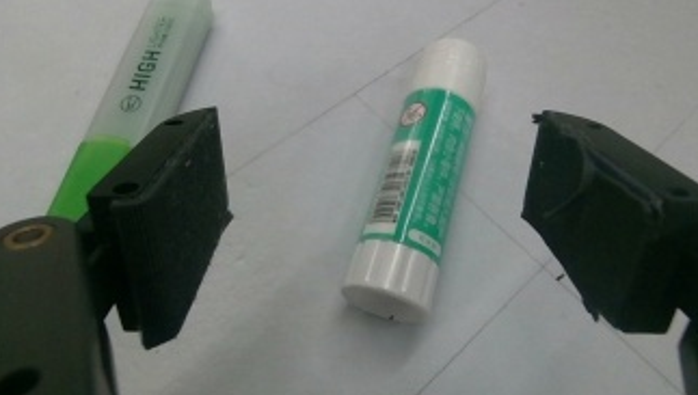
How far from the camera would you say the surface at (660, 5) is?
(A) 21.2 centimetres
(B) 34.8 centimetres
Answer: A
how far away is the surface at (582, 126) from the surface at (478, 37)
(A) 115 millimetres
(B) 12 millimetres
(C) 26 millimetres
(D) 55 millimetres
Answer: A
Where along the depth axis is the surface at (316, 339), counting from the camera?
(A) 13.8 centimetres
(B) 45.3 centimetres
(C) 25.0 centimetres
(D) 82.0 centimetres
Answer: A
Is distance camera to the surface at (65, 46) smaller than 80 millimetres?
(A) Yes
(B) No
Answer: B
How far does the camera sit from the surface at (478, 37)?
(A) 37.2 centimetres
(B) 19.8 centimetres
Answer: B
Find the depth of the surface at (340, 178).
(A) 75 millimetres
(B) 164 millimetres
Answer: B
